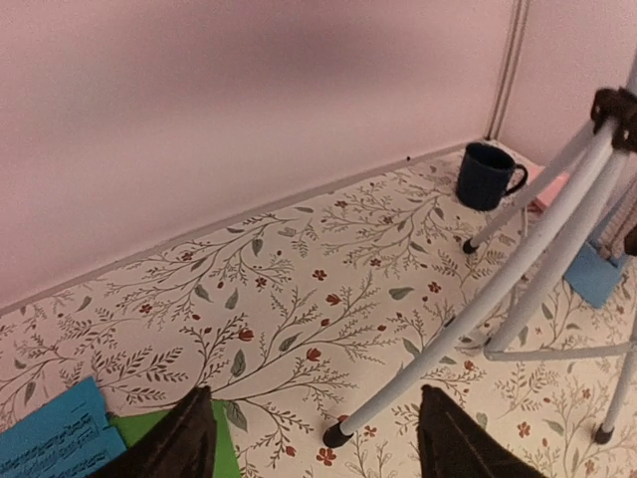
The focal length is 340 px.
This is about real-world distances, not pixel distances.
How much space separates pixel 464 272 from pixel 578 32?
0.602m

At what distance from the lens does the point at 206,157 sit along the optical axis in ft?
1.411

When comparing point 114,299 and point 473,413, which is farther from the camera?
point 114,299

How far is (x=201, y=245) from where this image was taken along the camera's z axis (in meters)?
0.441

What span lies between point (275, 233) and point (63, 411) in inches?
13.68

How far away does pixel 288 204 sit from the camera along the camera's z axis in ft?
1.681

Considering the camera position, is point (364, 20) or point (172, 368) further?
point (364, 20)

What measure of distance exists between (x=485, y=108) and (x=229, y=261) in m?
0.690

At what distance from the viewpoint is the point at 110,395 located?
0.275 m

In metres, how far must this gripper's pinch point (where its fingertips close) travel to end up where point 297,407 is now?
0.221

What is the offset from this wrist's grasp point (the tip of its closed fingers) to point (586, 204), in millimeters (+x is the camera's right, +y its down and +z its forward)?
(177, -71, 78)

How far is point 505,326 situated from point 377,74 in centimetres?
41.7

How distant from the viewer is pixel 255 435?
0.264 m

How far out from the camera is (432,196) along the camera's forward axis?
54.0 centimetres

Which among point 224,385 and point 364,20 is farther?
point 364,20

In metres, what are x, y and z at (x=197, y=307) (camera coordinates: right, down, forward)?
(-0.134, 0.083, 0.366)

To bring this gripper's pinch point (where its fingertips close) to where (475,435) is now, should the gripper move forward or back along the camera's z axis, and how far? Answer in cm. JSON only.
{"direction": "back", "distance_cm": 3.0}

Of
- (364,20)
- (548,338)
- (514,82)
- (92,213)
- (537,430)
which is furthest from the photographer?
(514,82)

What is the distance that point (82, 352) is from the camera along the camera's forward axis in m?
0.307

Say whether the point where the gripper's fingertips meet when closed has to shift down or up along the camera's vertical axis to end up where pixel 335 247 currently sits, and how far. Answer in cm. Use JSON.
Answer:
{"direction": "up", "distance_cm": 3.5}

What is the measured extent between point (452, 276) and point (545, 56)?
593 millimetres

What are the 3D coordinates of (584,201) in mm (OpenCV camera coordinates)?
(176, -21, 173)

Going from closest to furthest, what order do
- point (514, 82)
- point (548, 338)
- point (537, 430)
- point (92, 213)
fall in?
1. point (537, 430)
2. point (548, 338)
3. point (92, 213)
4. point (514, 82)

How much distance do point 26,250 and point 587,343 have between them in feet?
2.437

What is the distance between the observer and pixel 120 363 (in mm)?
303

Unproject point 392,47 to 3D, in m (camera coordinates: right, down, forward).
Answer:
(0.124, -0.300, 0.480)

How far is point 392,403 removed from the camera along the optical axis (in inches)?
11.38
